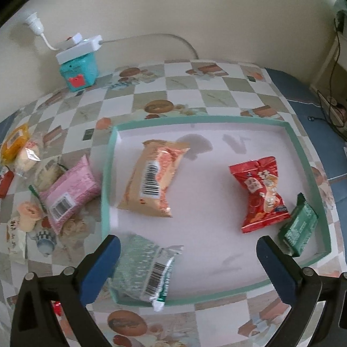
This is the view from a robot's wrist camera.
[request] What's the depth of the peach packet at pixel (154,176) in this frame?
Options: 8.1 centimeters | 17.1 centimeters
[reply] 17.1 centimeters
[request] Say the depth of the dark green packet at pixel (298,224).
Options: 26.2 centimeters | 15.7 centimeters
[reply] 15.7 centimeters
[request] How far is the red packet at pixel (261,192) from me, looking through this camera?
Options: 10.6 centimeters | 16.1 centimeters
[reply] 16.1 centimeters
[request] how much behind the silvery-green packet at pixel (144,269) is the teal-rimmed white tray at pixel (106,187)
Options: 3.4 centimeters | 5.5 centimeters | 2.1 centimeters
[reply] 5.5 centimeters
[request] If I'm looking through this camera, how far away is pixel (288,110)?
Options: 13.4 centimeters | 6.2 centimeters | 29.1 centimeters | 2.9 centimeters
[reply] 29.1 centimeters
